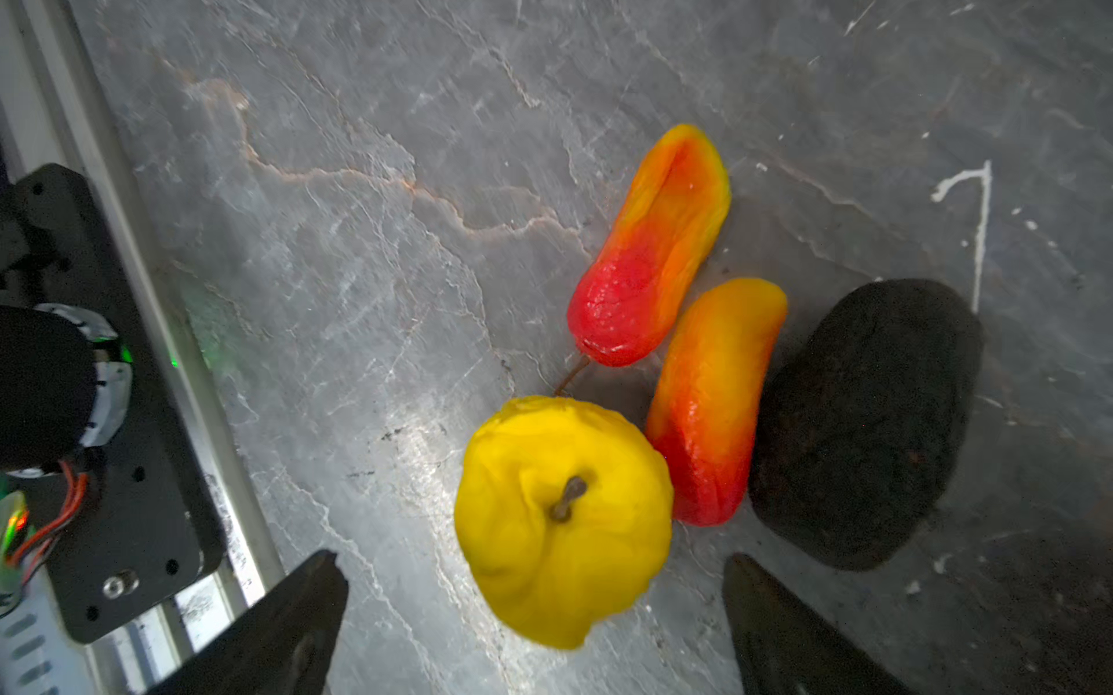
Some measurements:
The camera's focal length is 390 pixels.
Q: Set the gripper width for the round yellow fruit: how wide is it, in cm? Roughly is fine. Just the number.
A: 6
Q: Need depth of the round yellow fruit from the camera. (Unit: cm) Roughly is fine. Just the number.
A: 10
